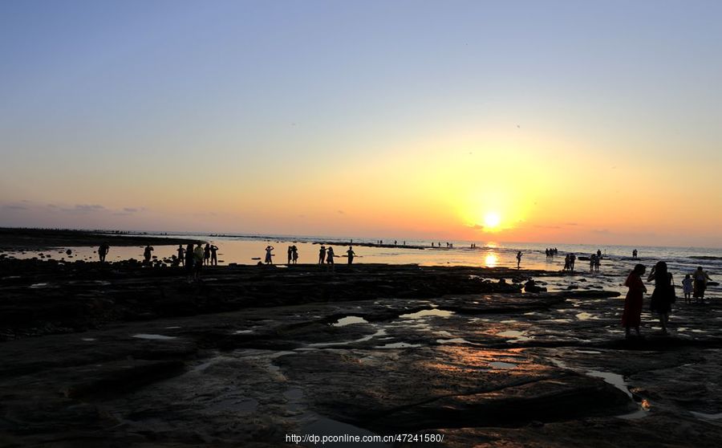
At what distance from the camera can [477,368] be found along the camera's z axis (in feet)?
33.9

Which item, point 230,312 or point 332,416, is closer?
point 332,416

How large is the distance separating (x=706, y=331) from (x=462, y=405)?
12740mm

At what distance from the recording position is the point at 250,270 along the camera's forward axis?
127 ft

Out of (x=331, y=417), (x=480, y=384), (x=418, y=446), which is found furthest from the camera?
(x=480, y=384)

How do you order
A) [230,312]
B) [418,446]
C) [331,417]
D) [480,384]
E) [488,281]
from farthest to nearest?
[488,281] → [230,312] → [480,384] → [331,417] → [418,446]

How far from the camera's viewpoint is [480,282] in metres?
34.2

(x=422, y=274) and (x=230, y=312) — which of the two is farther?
(x=422, y=274)

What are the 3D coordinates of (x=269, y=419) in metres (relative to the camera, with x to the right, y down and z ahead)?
(-1.32, 2.84, 7.09)

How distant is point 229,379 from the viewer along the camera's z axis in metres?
9.31

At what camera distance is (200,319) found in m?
16.7

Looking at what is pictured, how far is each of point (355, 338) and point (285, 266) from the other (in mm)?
32286

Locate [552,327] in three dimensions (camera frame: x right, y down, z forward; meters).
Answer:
(6.56, 3.56, 16.75)

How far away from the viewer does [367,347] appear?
12789mm

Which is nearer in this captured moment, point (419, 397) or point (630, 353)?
point (419, 397)

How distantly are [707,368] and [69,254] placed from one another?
207 feet

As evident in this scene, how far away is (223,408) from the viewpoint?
7594mm

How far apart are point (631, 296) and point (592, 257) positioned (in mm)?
46684

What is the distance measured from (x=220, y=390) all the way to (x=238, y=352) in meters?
3.43

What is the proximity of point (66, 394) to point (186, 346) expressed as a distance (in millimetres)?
4057

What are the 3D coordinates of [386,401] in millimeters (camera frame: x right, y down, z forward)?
(411, 2892, 7949)

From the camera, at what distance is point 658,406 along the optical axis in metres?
8.07

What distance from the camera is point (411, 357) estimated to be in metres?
11.4
